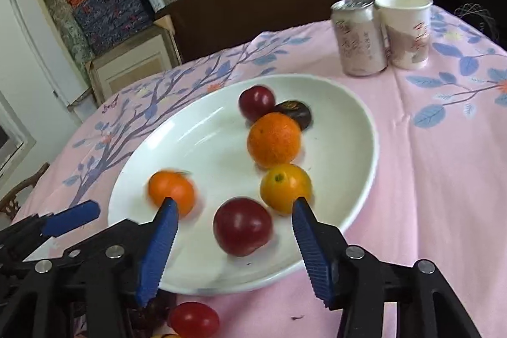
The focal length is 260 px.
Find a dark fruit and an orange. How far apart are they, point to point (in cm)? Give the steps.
Dark fruit: pixel (255, 100), depth ≈ 26.8 cm
Orange: pixel (274, 136), depth ≈ 20.2 cm
Offset across the image ≈ 3.9 cm
Depth offset = 26.8 - 20.2 = 6.6 cm
Total distance = sqrt(offset across the image^2 + depth offset^2) = sqrt(3.9^2 + 6.6^2) = 7.7 cm
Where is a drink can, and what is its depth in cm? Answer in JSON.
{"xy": [355, 23], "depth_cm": 24.9}
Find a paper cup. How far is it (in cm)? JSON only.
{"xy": [403, 12], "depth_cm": 21.0}
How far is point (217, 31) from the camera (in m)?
1.08
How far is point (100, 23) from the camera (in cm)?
127.6
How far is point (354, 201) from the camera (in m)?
0.14
